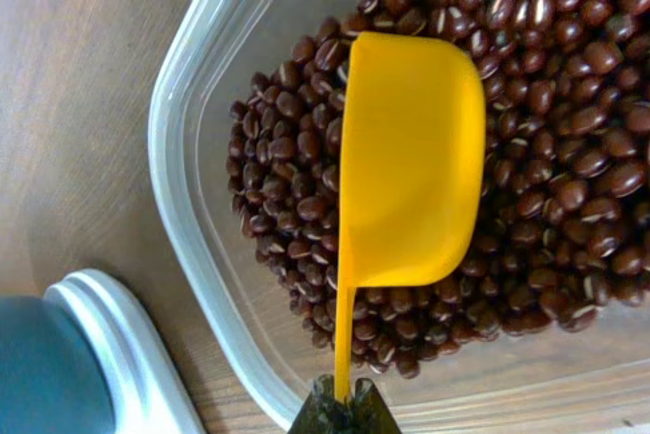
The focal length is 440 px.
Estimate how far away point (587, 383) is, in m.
0.142
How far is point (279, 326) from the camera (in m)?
0.132
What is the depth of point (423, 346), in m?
0.120
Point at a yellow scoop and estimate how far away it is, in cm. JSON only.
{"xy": [413, 151], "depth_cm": 9.5}
